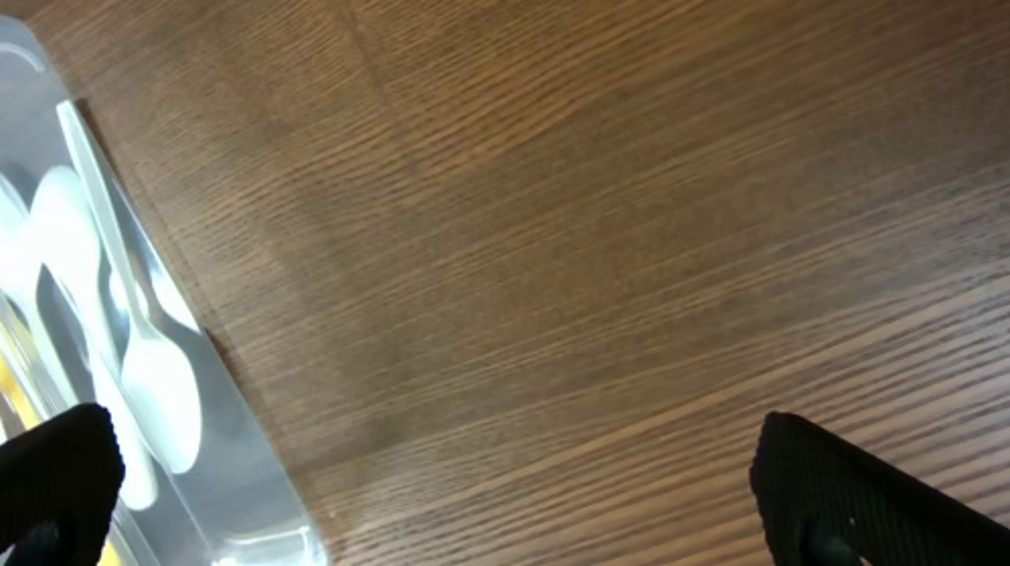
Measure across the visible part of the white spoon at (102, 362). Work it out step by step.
Physical span ≈ 15.8 cm
Endpoints: (44, 177), (148, 505)
Span in the image = √((148 − 44)² + (505 − 177)²) = 344 px
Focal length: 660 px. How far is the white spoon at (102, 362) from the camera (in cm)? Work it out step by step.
Depth = focal length × physical span / span in the image = 660 × 15.8 / 344 = 30.3 cm
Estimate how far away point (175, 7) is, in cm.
27.3
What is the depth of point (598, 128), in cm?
24.7
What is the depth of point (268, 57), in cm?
26.8
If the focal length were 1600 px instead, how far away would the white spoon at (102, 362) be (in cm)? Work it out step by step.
Depth = focal length × physical span / span in the image = 1600 × 15.8 / 344 = 73.5 cm
